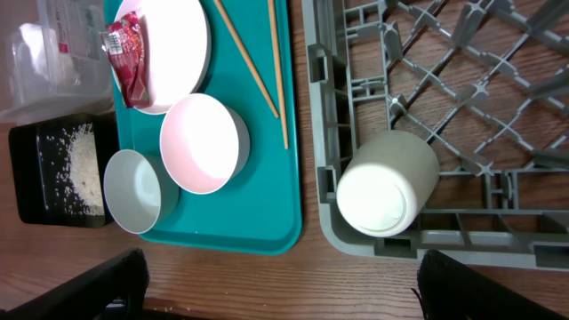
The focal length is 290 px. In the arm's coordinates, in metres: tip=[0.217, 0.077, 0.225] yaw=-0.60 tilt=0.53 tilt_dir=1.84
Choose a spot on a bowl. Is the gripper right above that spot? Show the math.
Bowl: at (204, 133)
Where the gripper would land: (352, 193)
Gap right in the picture ≈ -0.214 m
Gap up in the picture ≈ 0.039 m
Picture right, in the arm's axes = (cos(yaw), sin(yaw)) = (cos(-0.60), sin(-0.60)) = (0.825, -0.565)
Picture up, in the arm's axes = (-sin(yaw), cos(yaw)) = (0.565, 0.825)
Move = gap right × picture right + gap up × picture up = -0.214 × (0.825, -0.565) + 0.039 × (0.565, 0.825) = (-0.155, 0.153) m
Target = tip + move = (0.217, 0.077) + (-0.155, 0.153) = (0.062, 0.230) m
Length of the move = √((-0.155)² + 0.153²) = 0.218 m
Lined up (within 0.02 m)? 0.218 ≥ 0.02, so no
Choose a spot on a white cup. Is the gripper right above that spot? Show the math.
White cup: at (389, 177)
Where the gripper would land: (352, 193)
Gap right in the picture ≈ 0.025 m
Gap up in the picture ≈ 0.013 m
Picture right, in the arm's axes = (cos(yaw), sin(yaw)) = (cos(-0.60), sin(-0.60)) = (0.825, -0.565)
Picture up, in the arm's axes = (-sin(yaw), cos(yaw)) = (0.565, 0.825)
Move = gap right × picture right + gap up × picture up = 0.025 × (0.825, -0.565) + 0.013 × (0.565, 0.825) = (0.028, -0.003) m
Target = tip + move = (0.217, 0.077) + (0.028, -0.003) = (0.245, 0.074) m
Length of the move = √(0.028² + (-0.003)²) = 0.028 m
Lined up (within 0.02 m)? 0.028 ≥ 0.02, so no
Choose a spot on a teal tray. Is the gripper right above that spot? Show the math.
Teal tray: at (244, 219)
Where the gripper would land: (352, 193)
Gap right in the picture ≈ -0.161 m
Gap up in the picture ≈ -0.073 m
Picture right, in the arm's axes = (cos(yaw), sin(yaw)) = (cos(-0.60), sin(-0.60)) = (0.825, -0.565)
Picture up, in the arm's axes = (-sin(yaw), cos(yaw)) = (0.565, 0.825)
Move = gap right × picture right + gap up × picture up = -0.161 × (0.825, -0.565) + (-0.073) × (0.565, 0.825) = (-0.174, 0.031) m
Target = tip + move = (0.217, 0.077) + (-0.174, 0.031) = (0.043, 0.108) m
Length of the move = √((-0.174)² + 0.031²) = 0.177 m
Lined up (within 0.02 m)? 0.177 ≥ 0.02, so no
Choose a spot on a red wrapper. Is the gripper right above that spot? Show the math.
Red wrapper: at (123, 41)
Where the gripper would land: (352, 193)
Gap right in the picture ≈ -0.347 m
Gap up in the picture ≈ 0.169 m
Picture right, in the arm's axes = (cos(yaw), sin(yaw)) = (cos(-0.60), sin(-0.60)) = (0.825, -0.565)
Picture up, in the arm's axes = (-sin(yaw), cos(yaw)) = (0.565, 0.825)
Move = gap right × picture right + gap up × picture up = -0.347 × (0.825, -0.565) + 0.169 × (0.565, 0.825) = (-0.191, 0.335) m
Target = tip + move = (0.217, 0.077) + (-0.191, 0.335) = (0.026, 0.412) m
Length of the move = √((-0.191)² + 0.335²) = 0.386 m
Lined up (within 0.02 m)? 0.386 ≥ 0.02, so no
